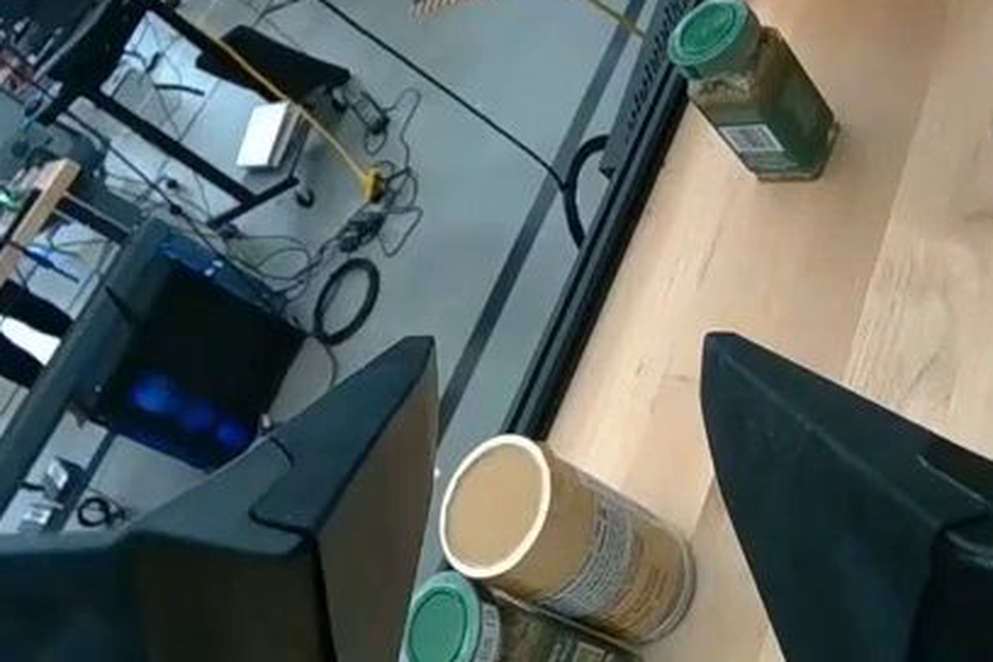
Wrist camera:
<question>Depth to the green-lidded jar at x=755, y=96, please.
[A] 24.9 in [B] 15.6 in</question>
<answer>[B] 15.6 in</answer>
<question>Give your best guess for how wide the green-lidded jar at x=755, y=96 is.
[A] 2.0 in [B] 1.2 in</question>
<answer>[A] 2.0 in</answer>
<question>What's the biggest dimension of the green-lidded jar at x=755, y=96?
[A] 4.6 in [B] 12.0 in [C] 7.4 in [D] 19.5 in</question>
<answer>[A] 4.6 in</answer>
